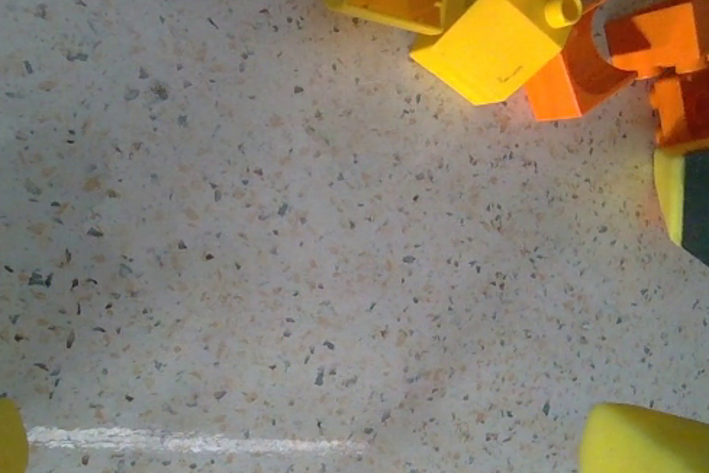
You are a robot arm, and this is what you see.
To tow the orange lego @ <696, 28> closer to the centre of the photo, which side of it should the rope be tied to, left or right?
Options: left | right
left

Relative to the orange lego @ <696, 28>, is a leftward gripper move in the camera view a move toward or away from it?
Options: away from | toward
away from

